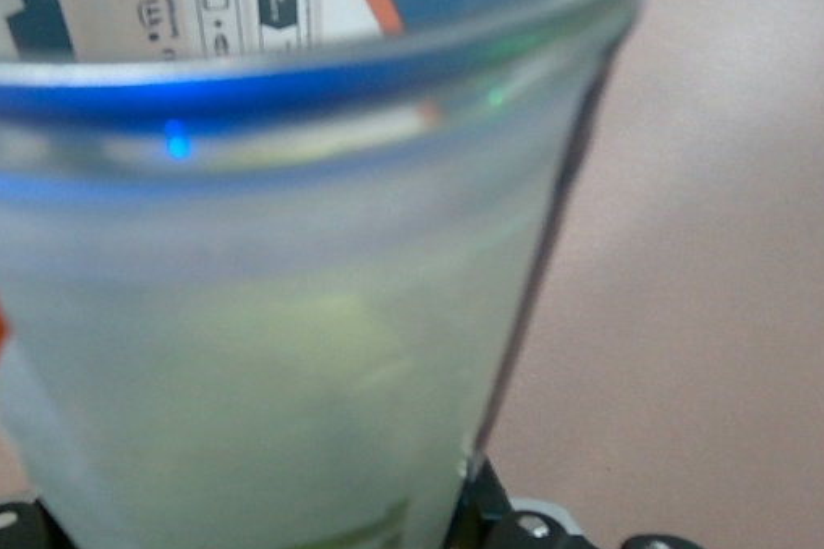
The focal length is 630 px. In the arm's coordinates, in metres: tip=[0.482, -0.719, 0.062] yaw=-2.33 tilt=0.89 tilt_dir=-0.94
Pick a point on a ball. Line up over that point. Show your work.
Ball: pixel (321, 394)
Going straight down, the gripper lands at: (286, 474)
Gap right in the image ~ -0.008 m, ignoring height (the point only appears right of the landing spot because of the viewpoint)
Gap up in the image ~ -0.024 m, ignoring height (the point only appears above the landing spot because of the viewpoint)
Image right, in the arm's axes = (cos(yaw), sin(yaw)) = (cos(-2.33), sin(-2.33)) = (-0.688, -0.725)
Image up, in the arm's axes = (-sin(yaw), cos(yaw)) = (0.725, -0.688)
Move = gap right * image right + gap up * image up = -0.008 * (-0.688, -0.725) + (-0.024) * (0.725, -0.688) = (-0.012, 0.022) m
Goal = tip + move = (0.482, -0.719) + (-0.012, 0.022) = (0.470, -0.697) m
Length of the move = sqrt((-0.012)**2 + 0.022**2) = 0.025 m
Lined up before moving (within 0.02 m)? 0.025 >= 0.02, so no
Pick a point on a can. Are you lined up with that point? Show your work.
Can: pixel (274, 329)
Going straight down, the gripper lands at: (286, 474)
Gap right in the image ~ -0.016 m
Gap up in the image ~ -0.019 m, ignoring height (the point only appears above the landing spot because of the viewpoint)
Image right, in the arm's axes = (cos(yaw), sin(yaw)) = (cos(-2.33), sin(-2.33)) = (-0.688, -0.725)
Image up, in the arm's axes = (-sin(yaw), cos(yaw)) = (0.725, -0.688)
Move = gap right * image right + gap up * image up = -0.016 * (-0.688, -0.725) + (-0.019) * (0.725, -0.688) = (-0.003, 0.025) m
Goal = tip + move = (0.482, -0.719) + (-0.003, 0.025) = (0.479, -0.694) m
Length of the move = sqrt((-0.003)**2 + 0.025**2) = 0.025 m
Lined up (within 0.02 m)? 0.025 >= 0.02, so no
